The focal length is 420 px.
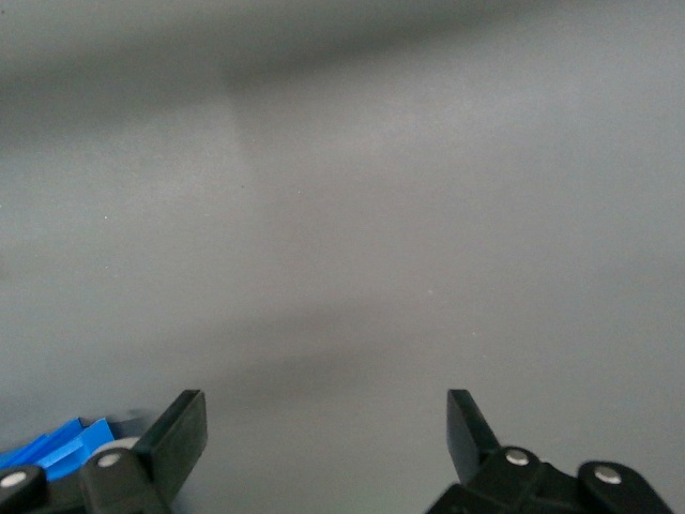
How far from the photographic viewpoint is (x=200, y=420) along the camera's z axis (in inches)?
5.87

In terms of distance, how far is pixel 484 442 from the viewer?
0.114 metres

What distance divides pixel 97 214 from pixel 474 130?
51.4 centimetres

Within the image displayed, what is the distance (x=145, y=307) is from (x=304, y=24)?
43.5 centimetres

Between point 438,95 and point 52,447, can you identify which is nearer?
point 438,95

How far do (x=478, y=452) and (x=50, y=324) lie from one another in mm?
672

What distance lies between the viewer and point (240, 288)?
1.888 ft

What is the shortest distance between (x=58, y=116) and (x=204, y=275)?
0.280 meters

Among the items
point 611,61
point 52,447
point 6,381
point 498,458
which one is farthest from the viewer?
point 6,381

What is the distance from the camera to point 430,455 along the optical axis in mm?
616

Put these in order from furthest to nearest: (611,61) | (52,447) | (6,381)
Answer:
(6,381) → (52,447) → (611,61)

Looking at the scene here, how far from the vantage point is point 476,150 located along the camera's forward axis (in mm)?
529

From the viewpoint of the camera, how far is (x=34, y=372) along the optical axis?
61.1cm

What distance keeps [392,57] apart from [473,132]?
0.453 ft

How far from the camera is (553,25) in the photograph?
0.498 m

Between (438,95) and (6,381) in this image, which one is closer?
(438,95)

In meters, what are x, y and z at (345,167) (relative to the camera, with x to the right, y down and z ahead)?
(0.000, -0.118, 0.539)

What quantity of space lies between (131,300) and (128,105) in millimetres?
264

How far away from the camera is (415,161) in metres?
0.534

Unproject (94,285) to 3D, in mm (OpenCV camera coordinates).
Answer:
(-355, 38, 582)

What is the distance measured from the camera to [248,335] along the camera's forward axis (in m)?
0.589

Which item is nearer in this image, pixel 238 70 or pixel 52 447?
pixel 238 70

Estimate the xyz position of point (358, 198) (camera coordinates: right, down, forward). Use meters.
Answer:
(0.017, -0.079, 0.546)
